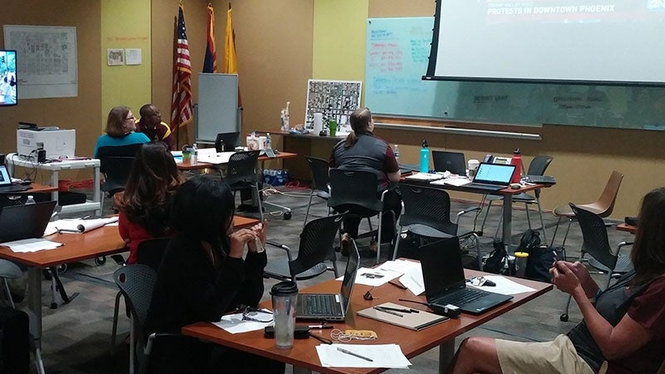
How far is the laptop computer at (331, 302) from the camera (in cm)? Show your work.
Endpoints: (352, 240), (332, 322)
Real span ≈ 32.5 cm
Apparent span = √((352 − 332)² + (322 − 240)²) = 84 px
Focal length ≈ 800 px
Distance from the camera = focal length × real span / apparent span = 800 × 32.5 / 84 = 309.5 cm
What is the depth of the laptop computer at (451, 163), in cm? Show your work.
Endpoints: (432, 160), (466, 164)
Real span ≈ 30.5 cm
Apparent span = √((466 − 432)² + (164 − 160)²) = 34 px
Distance from the camera = focal length × real span / apparent span = 800 × 30.5 / 34 = 717.6 cm
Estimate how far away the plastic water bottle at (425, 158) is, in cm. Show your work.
Endpoints: (425, 140), (424, 172)
Real span ≈ 29.4 cm
Apparent span = √((425 − 424)² + (172 − 140)²) = 32 px
Distance from the camera = focal length × real span / apparent span = 800 × 29.4 / 32 = 735.0 cm
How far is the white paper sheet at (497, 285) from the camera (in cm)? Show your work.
Endpoints: (470, 279), (535, 291)
Real span ≈ 28.8 cm
Apparent span = √((535 − 470)² + (291 − 279)²) = 66 px
Distance from the camera = focal length × real span / apparent span = 800 × 28.8 / 66 = 349.1 cm
